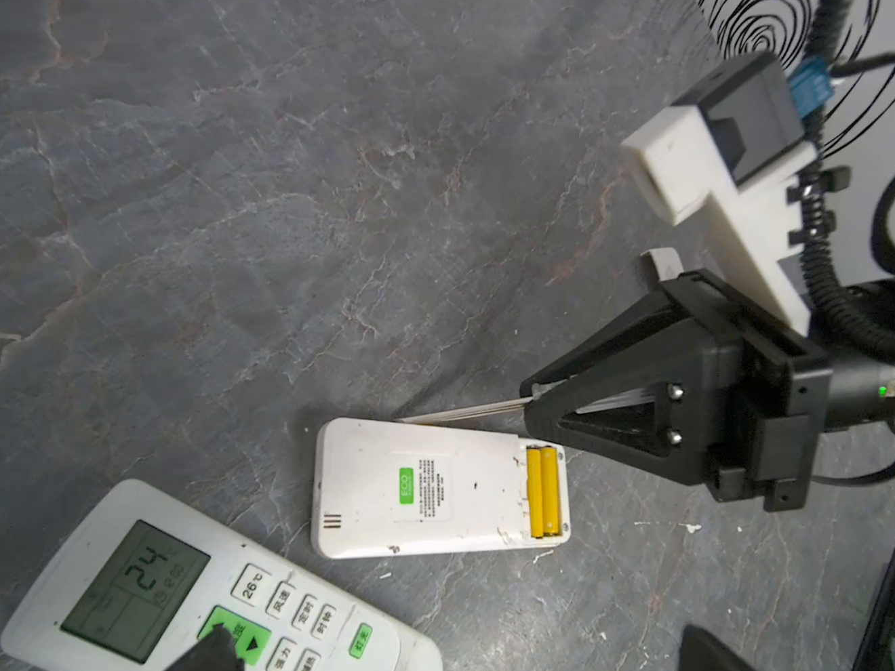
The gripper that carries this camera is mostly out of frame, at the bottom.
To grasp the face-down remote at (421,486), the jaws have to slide left.
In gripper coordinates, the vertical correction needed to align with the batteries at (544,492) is 0.07 m down.
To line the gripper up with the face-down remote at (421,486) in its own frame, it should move 0.02 m to the left and 0.04 m down.
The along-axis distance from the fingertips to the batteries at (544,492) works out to 0.13 m.
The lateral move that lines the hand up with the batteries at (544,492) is 0.05 m to the right.
